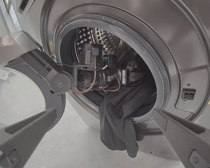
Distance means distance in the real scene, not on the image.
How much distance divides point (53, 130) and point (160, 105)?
819mm

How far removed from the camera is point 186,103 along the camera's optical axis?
16.2 cm

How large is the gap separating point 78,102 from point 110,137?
193 millimetres

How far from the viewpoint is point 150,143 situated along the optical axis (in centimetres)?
34.7

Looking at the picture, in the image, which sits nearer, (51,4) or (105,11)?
(105,11)

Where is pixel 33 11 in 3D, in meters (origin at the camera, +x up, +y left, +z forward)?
(0.197, 0.211, 0.207)

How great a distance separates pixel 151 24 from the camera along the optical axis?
0.109m

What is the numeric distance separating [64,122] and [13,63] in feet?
2.093

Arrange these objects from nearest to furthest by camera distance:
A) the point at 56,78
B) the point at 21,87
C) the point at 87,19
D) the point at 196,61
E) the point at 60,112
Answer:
the point at 196,61 → the point at 87,19 → the point at 56,78 → the point at 21,87 → the point at 60,112

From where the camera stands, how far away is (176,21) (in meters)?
0.089

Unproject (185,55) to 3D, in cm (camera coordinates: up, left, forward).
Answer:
(3.2, -10.7, 11.2)

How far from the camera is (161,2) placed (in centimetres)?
8.1

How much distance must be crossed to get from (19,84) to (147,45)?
0.393m

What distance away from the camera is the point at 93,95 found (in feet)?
1.323

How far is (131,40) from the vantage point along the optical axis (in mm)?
136

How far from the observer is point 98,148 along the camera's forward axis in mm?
576

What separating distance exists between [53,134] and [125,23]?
0.869 meters

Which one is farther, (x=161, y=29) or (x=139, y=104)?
(x=139, y=104)

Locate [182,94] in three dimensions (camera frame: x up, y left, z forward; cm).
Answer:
(-2.3, -13.1, 15.6)

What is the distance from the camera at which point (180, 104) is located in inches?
6.72

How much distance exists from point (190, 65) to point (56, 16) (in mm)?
274

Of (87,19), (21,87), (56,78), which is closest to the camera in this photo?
(87,19)

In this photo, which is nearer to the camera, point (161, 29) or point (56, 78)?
point (161, 29)
